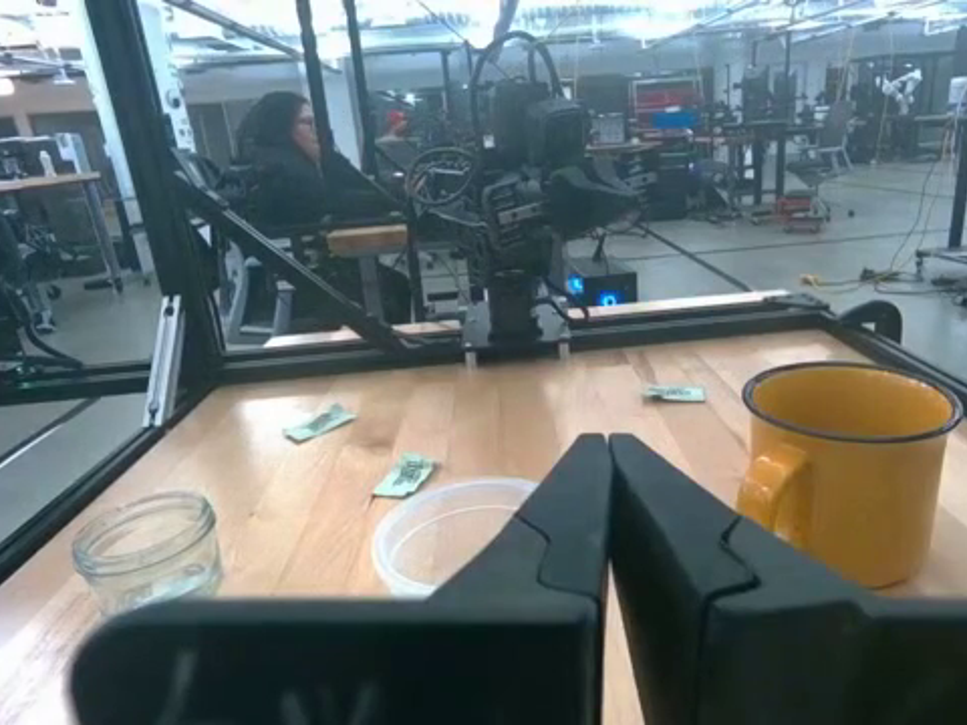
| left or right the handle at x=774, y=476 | Right. |
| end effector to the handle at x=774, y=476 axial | 7 inches. |
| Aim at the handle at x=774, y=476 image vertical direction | Down. |
